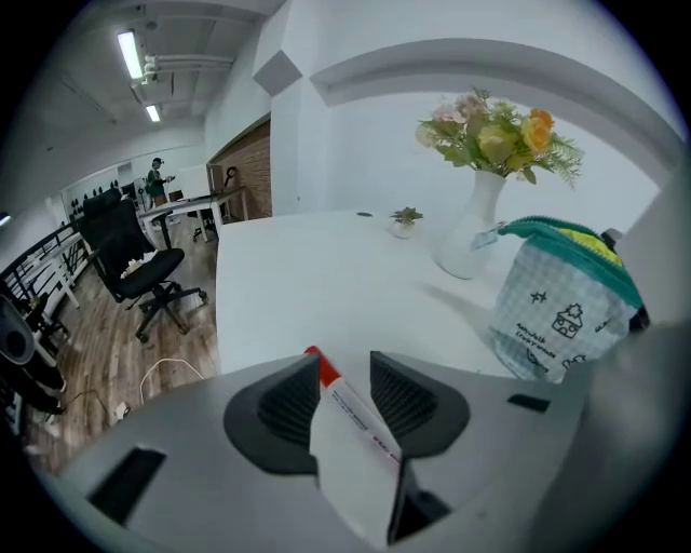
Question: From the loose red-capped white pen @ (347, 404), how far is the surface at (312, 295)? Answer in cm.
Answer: Around 13.7 centimeters

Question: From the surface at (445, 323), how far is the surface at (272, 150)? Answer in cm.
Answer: Around 137.4 centimeters

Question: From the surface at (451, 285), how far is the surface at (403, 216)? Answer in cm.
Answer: Around 23.6 centimeters

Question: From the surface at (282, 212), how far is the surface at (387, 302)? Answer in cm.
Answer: Around 113.9 centimeters

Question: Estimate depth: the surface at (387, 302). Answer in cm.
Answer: Around 21.5 centimeters

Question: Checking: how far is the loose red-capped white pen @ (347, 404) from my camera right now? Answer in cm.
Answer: Around 10.9 centimeters

